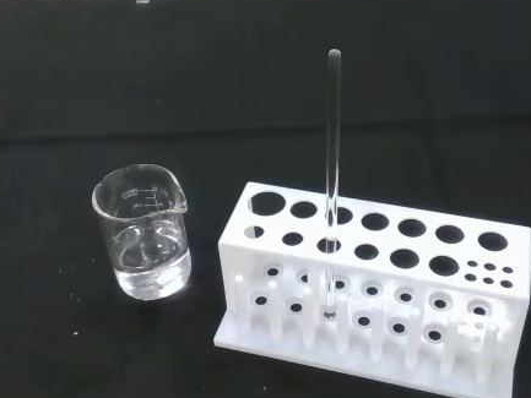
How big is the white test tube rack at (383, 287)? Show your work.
Real size ≈ 22.7 cm
Opposite edges: (221, 268), (525, 319)
Size in pixels = √((525 - 221)² + (319 - 268)²) = 308 px
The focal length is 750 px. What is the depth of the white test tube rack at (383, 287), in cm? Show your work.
Depth = focal length · real size / size in pixels = 750 · 22.7 / 308 = 55.3 cm
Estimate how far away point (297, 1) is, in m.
1.016
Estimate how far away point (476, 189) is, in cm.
72.4
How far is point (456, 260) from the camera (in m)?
0.543
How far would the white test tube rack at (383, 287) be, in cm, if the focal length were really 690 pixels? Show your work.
Depth = focal length · real size / size in pixels = 690 · 22.7 / 308 = 50.9 cm
